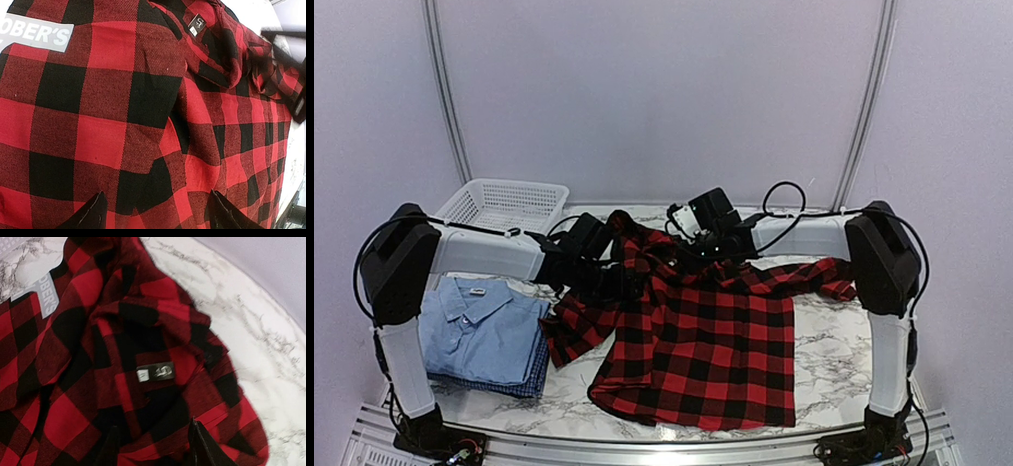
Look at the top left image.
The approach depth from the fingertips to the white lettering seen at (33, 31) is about 0.060 meters.
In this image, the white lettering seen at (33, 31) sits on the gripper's left.
